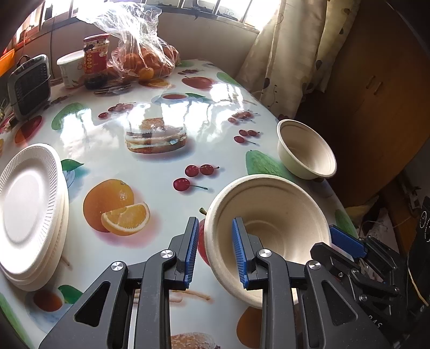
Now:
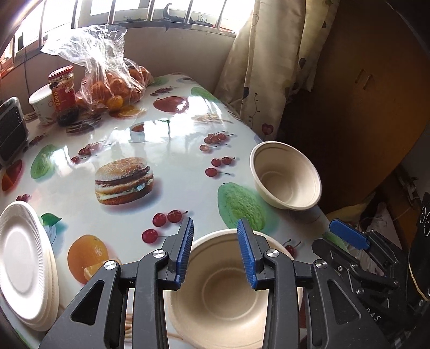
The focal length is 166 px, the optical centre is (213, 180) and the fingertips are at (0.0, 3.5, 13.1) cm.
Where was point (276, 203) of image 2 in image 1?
[300, 168]
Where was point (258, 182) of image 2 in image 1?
[285, 147]
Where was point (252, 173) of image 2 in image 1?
[279, 140]
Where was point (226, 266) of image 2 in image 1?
[252, 219]
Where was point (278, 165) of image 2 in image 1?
[297, 142]
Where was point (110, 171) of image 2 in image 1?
[143, 126]
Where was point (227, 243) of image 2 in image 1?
[256, 189]
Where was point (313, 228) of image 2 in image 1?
[327, 202]
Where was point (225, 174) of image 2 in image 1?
[251, 143]
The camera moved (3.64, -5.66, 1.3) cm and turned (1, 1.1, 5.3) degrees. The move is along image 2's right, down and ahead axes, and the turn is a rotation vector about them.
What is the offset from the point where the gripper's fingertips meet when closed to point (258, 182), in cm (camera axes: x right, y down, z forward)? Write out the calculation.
In image 1: (285, 147)
Lens distortion: too large to triangulate
Estimated depth ≈ 21.3 cm
Right of the camera ≈ 5.9 cm
Down from the camera ≈ 0.4 cm
Offset = (right, down, depth) − fingertips = (5.9, 0.4, 21.3) − (0.0, 3.5, 13.1) = (5.9, -3.1, 8.2) cm
Between the fingers? no
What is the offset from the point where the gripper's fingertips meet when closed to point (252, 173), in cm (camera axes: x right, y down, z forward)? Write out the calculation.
In image 1: (279, 140)
Lens distortion: too large to triangulate
Estimated depth ≈ 22.1 cm
Right of the camera = (x − centre x) × depth / focal length = (252 − 213) × 22.1 / 166 = 5.2 cm
Down from the camera = (y − centre y) × depth / focal length = (173 − 180) × 22.1 / 166 = -0.9 cm
Offset = (right, down, depth) − fingertips = (5.2, -0.9, 22.1) − (0.0, 3.5, 13.1) = (5.2, -4.4, 9.0) cm
Between the fingers? no
